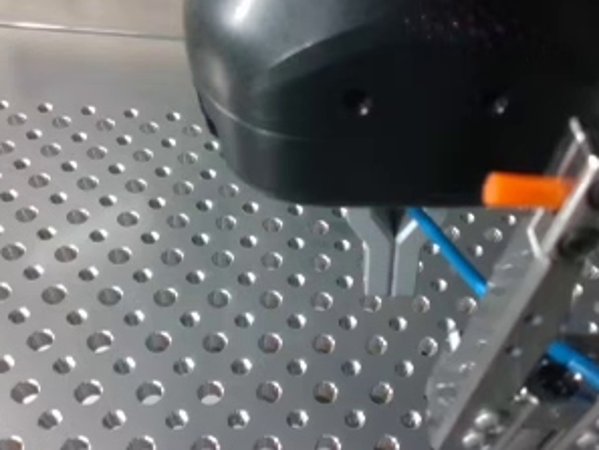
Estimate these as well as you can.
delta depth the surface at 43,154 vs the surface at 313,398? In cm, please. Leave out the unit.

7.5

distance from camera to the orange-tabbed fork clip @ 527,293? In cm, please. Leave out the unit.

6.6

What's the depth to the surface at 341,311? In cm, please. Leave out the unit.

24.0

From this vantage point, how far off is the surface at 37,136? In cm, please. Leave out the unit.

29.9

